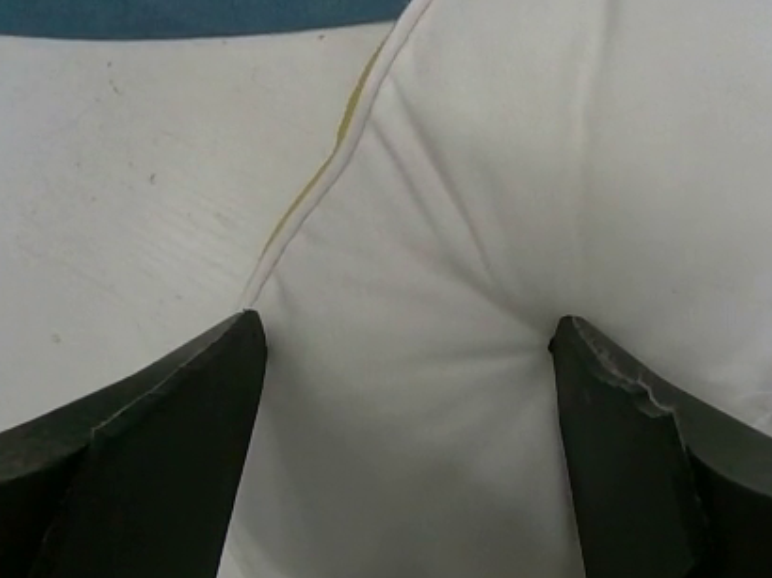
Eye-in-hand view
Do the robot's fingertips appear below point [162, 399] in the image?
no

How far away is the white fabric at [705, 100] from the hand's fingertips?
roughly 8.2 centimetres

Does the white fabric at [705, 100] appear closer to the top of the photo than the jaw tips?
yes

